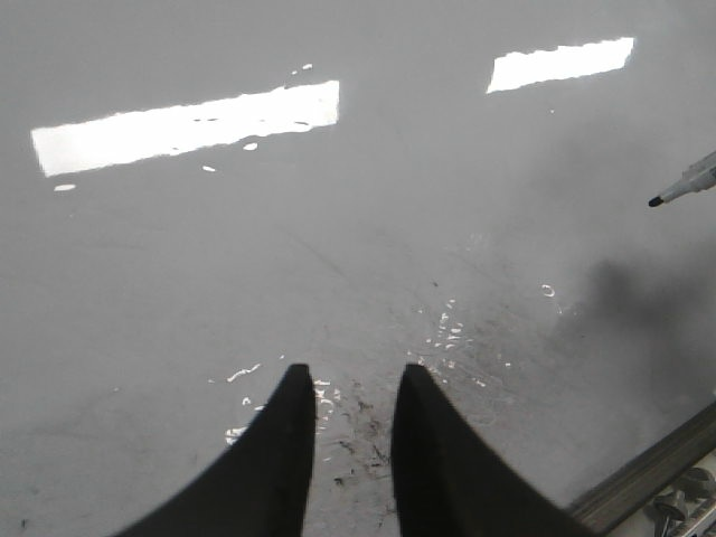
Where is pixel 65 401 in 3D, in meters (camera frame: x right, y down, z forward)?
(-0.093, 0.049, 0.177)

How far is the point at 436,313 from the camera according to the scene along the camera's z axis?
262 mm

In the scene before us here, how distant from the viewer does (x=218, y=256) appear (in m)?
0.210

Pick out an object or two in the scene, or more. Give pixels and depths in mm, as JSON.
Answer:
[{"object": "whiteboard", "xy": [224, 246], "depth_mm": 212}]

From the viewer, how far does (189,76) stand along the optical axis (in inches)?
8.65

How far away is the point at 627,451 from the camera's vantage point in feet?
0.979

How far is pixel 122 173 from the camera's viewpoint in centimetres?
20.0

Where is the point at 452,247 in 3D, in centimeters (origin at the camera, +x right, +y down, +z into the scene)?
(4.6, 0.1, 27.3)

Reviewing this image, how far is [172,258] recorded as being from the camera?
0.664 feet

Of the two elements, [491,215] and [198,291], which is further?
[491,215]

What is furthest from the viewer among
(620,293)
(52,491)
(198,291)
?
(620,293)

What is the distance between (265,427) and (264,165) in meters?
0.151

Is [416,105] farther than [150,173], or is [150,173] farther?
[416,105]

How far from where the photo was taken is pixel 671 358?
1.107 feet

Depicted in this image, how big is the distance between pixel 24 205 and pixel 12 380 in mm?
57

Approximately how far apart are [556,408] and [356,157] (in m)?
0.165

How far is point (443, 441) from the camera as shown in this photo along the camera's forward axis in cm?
9.6

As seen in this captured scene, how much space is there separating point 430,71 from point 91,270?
179 mm
